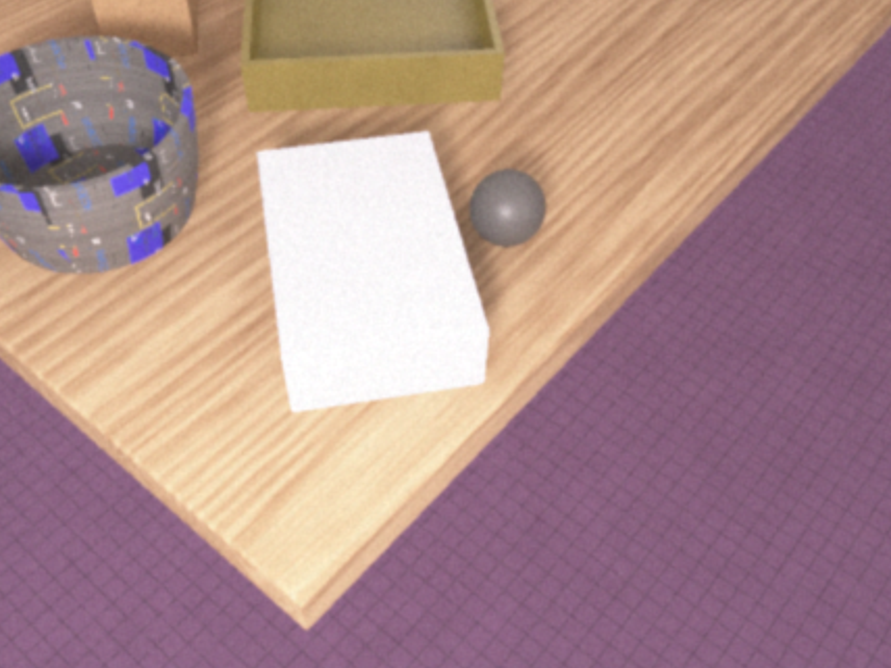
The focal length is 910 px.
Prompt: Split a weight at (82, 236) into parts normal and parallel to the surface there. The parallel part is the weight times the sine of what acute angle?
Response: 81°

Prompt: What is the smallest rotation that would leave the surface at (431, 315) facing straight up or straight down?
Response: 0°

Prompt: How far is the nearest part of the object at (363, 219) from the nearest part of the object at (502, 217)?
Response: 15 millimeters

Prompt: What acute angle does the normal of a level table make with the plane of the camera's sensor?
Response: 50°

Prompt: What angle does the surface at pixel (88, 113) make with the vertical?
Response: 12°

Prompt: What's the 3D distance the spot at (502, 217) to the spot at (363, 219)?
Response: 76 millimeters

